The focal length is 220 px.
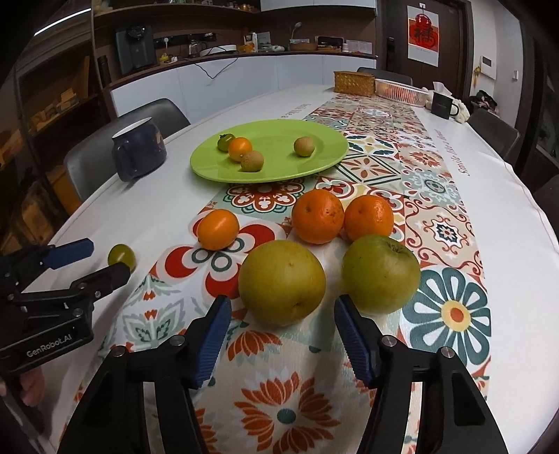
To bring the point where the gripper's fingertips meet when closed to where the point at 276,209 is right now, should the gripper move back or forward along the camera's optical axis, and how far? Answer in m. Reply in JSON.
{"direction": "forward", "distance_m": 0.076}

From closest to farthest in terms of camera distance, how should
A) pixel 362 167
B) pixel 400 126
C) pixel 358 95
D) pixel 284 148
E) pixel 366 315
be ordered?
pixel 366 315 < pixel 362 167 < pixel 284 148 < pixel 400 126 < pixel 358 95

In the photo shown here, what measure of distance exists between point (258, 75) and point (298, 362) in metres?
1.848

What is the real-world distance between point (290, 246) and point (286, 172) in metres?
0.130

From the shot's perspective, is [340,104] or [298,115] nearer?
[298,115]

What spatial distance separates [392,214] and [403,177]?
133mm

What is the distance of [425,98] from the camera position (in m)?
0.616

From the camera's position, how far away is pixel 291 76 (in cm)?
155.4

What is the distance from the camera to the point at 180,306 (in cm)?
14.1

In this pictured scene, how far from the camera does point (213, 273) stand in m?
0.159

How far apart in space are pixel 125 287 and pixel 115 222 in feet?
0.402

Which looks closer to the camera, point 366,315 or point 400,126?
point 366,315

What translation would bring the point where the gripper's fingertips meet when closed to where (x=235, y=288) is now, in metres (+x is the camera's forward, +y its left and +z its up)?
(0.020, 0.035, 0.002)

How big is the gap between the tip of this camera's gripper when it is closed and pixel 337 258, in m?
0.057

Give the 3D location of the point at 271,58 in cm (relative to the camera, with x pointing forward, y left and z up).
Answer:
(138.1, 9.7, 158.5)

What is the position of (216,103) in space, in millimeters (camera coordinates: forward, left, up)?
(1096, 411, 850)

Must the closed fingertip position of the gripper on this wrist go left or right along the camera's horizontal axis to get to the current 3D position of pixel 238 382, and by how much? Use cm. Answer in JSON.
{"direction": "left", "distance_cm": 2.7}

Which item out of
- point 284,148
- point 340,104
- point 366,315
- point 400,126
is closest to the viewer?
point 366,315

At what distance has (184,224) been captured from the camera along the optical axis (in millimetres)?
202

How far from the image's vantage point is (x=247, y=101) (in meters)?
0.629

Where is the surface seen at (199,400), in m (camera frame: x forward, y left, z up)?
(0.095, 0.049, -0.095)

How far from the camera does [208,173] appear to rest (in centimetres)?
23.1

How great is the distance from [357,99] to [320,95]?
0.138 metres

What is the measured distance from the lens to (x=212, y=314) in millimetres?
93

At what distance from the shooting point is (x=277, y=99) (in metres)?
0.621

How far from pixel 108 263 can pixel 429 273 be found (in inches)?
10.76

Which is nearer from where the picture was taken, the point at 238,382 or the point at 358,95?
the point at 238,382
